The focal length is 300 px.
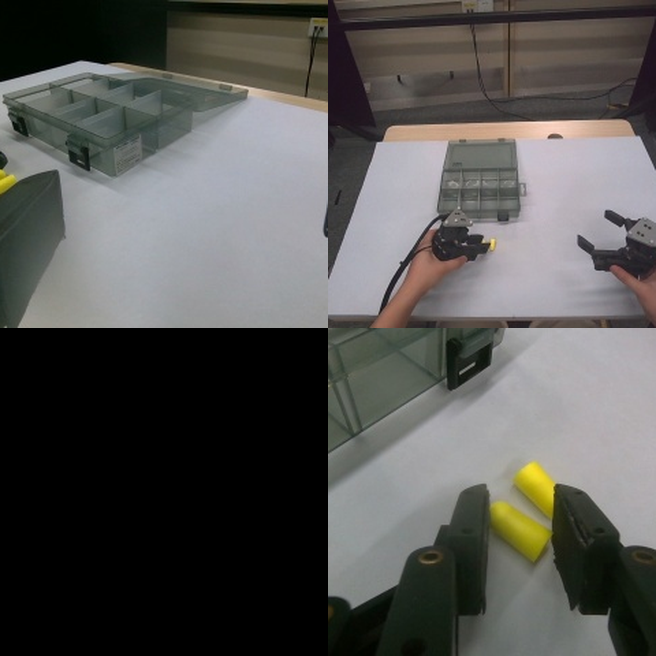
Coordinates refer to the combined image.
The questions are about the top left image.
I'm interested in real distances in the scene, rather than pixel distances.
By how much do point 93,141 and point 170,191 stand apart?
0.080m

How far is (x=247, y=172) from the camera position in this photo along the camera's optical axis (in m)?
0.274

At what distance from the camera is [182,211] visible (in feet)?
0.762

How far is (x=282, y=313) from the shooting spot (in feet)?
0.520

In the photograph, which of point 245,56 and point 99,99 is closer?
point 99,99

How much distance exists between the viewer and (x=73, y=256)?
0.198m

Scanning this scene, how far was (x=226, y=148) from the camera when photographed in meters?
0.314

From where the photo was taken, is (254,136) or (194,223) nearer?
(194,223)

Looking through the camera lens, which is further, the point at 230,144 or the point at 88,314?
the point at 230,144

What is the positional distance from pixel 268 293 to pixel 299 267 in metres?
0.030

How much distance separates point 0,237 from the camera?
0.202 ft

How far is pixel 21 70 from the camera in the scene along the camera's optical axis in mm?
794

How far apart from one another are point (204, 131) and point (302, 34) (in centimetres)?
122.7

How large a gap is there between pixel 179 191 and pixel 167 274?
83 mm

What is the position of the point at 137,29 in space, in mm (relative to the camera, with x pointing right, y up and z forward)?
(-100, 507, 1115)

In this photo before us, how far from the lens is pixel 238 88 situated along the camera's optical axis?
0.500 meters

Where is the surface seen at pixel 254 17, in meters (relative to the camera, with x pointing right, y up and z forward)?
(0.423, 0.684, 1.371)
